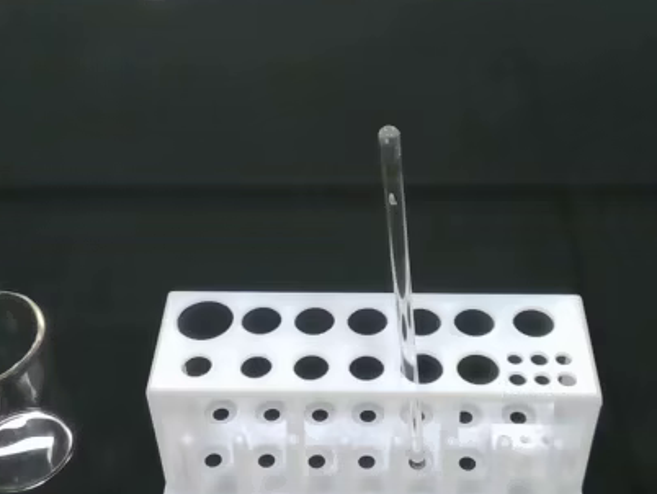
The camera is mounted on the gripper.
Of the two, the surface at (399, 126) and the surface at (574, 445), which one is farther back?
The surface at (399, 126), it's more distant.
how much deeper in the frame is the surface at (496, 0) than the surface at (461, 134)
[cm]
My estimate is 15.6 centimetres.
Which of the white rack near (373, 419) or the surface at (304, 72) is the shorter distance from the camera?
The white rack near (373, 419) is nearer the lens.
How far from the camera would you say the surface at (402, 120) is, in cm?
Somewhere near 81.5 centimetres.
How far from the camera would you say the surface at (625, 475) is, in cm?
About 56.2 centimetres from the camera.
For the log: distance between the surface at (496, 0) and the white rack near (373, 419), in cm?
It's about 55.7 centimetres.
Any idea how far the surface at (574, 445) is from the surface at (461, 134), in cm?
They're about 34.0 centimetres apart.
